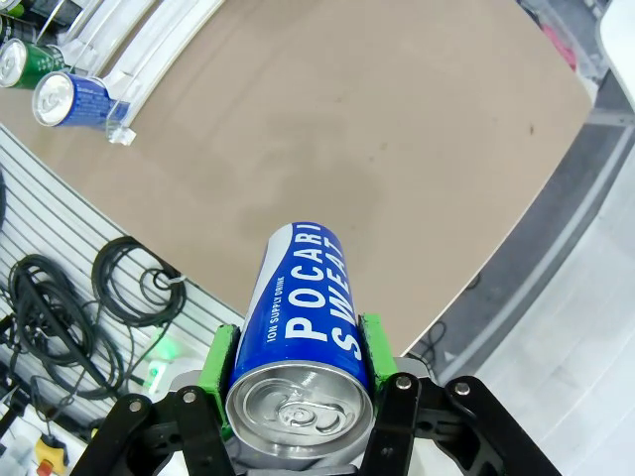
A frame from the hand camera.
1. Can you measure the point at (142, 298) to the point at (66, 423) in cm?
Roughly 43.8 cm.
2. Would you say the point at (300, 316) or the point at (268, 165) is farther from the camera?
The point at (268, 165).
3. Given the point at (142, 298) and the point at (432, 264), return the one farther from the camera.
The point at (142, 298).
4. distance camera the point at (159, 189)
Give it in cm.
Roughly 41.4 cm.
